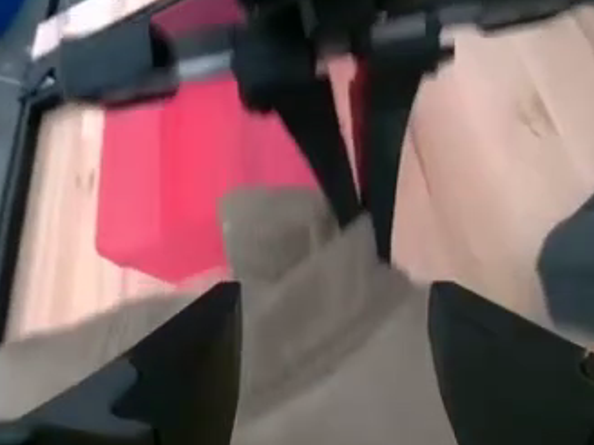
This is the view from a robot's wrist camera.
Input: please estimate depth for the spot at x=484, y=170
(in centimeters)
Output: 40.5
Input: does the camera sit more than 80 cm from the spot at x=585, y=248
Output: no
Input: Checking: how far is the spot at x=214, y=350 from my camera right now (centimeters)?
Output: 8.2
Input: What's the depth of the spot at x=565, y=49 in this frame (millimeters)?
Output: 427
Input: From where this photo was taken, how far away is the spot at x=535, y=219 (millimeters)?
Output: 374
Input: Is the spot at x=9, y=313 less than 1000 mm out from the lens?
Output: yes
